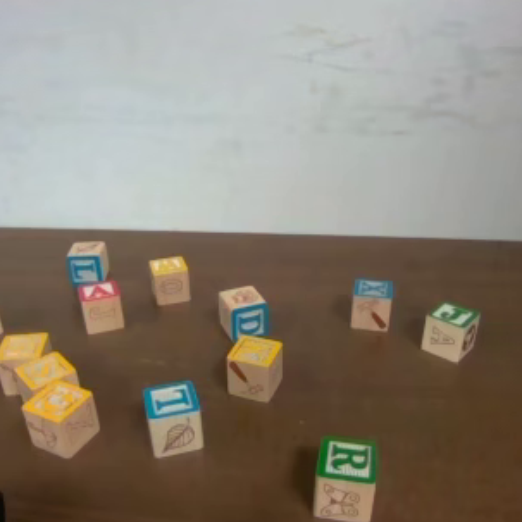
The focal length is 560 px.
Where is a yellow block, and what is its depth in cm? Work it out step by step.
Pixel: (255, 350)
Endpoints: (233, 347), (279, 354)
Span in pixels = sqrt((279 - 233)^2 + (354 - 347)^2) = 47 px
Physical span: about 3.2 cm
Distance from the camera = focal length * physical span / span in pixels = 560 * 3.2 / 47 = 38.1 cm
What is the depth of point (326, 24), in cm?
53.7
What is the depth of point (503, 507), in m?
0.306
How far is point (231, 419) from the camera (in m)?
0.369
